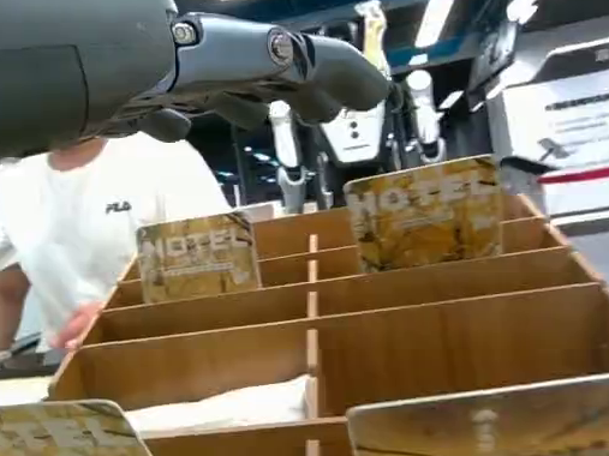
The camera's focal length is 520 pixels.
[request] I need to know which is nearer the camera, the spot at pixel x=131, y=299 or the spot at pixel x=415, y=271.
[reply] the spot at pixel x=415, y=271
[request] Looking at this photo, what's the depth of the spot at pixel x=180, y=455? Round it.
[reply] 6 in
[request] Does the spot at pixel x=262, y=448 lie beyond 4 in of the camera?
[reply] yes
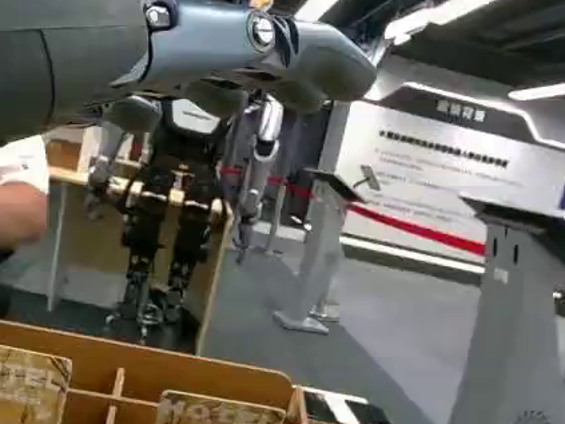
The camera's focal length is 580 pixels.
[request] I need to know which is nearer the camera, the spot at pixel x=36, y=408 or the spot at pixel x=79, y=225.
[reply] the spot at pixel x=36, y=408
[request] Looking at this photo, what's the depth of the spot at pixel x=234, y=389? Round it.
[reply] 12 in
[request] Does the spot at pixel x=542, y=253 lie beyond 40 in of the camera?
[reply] yes
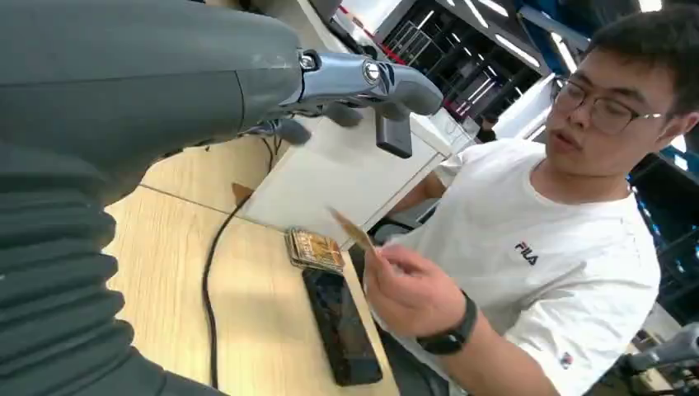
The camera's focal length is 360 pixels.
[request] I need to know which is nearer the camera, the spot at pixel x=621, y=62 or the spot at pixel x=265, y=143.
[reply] the spot at pixel x=621, y=62
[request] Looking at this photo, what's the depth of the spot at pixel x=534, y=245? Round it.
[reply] 22 in
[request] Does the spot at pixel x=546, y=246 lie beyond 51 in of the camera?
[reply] no
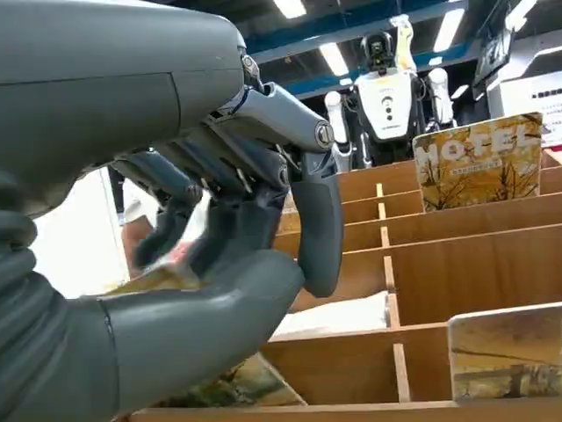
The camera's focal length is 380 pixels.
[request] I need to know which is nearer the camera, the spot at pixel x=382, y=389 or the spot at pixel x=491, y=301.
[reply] the spot at pixel x=382, y=389
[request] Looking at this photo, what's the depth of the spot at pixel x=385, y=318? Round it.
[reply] 6 in
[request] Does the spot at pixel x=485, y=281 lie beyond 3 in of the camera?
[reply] yes
